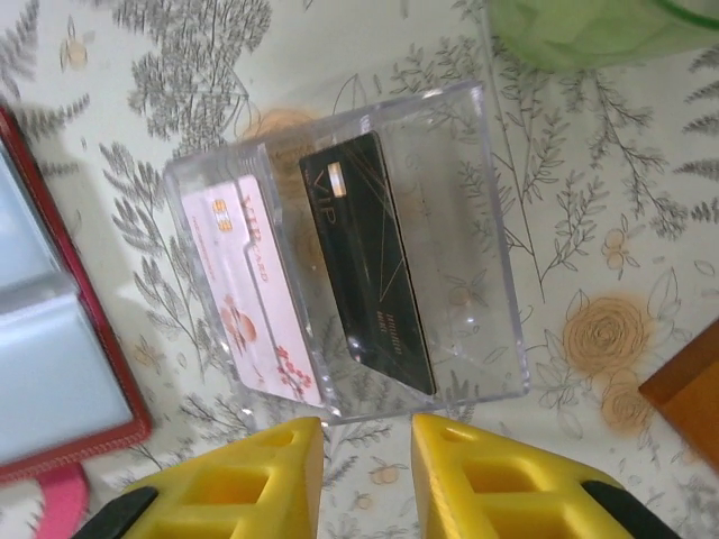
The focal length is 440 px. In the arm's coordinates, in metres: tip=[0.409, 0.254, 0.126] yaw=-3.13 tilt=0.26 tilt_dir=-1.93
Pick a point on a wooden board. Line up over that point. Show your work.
Wooden board: at (685, 393)
Spot straight below the gripper: (346, 325)
Error right in the image: about 0.160 m
Error up in the image: about -0.048 m
Image right, in the arm's axes = (cos(yaw), sin(yaw)) = (cos(-3.13), sin(-3.13)) = (-1.000, -0.012)
Image up, in the arm's axes = (-sin(yaw), cos(yaw)) = (0.012, -1.000)
Move = error right * image right + error up * image up = 0.160 * (-1.000, -0.012) + (-0.048) * (0.012, -1.000) = (-0.161, 0.046) m
Target = tip + move = (0.409, 0.254) + (-0.161, 0.046) = (0.248, 0.300) m
Distance to move = sqrt((-0.161)^2 + 0.046^2) = 0.167 m
Already lined up (within 0.02 m)? 0.167 >= 0.02, so no
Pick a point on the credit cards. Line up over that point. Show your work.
Credit cards: at (362, 264)
Spot straight below the gripper: (346, 325)
Error right in the image: about 0.005 m
Error up in the image: about 0.026 m
Image right, in the arm's axes = (cos(yaw), sin(yaw)) = (cos(-3.13), sin(-3.13)) = (-1.000, -0.012)
Image up, in the arm's axes = (-sin(yaw), cos(yaw)) = (0.012, -1.000)
Move = error right * image right + error up * image up = 0.005 * (-1.000, -0.012) + 0.026 * (0.012, -1.000) = (-0.005, -0.026) m
Target = tip + move = (0.409, 0.254) + (-0.005, -0.026) = (0.404, 0.228) m
Distance to move = sqrt((-0.005)^2 + (-0.026)^2) = 0.026 m
Already lined up (within 0.02 m)? 0.026 >= 0.02, so no
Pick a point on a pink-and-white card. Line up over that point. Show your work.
Pink-and-white card: at (253, 286)
Spot straight below the gripper: (346, 325)
Error right in the image: about -0.034 m
Error up in the image: about 0.015 m
Image right, in the arm's axes = (cos(yaw), sin(yaw)) = (cos(-3.13), sin(-3.13)) = (-1.000, -0.012)
Image up, in the arm's axes = (-sin(yaw), cos(yaw)) = (0.012, -1.000)
Move = error right * image right + error up * image up = -0.034 * (-1.000, -0.012) + 0.015 * (0.012, -1.000) = (0.034, -0.015) m
Target = tip + move = (0.409, 0.254) + (0.034, -0.015) = (0.443, 0.239) m
Distance to move = sqrt(0.034^2 + (-0.015)^2) = 0.037 m
Already lined up (within 0.02 m)? 0.037 >= 0.02, so no
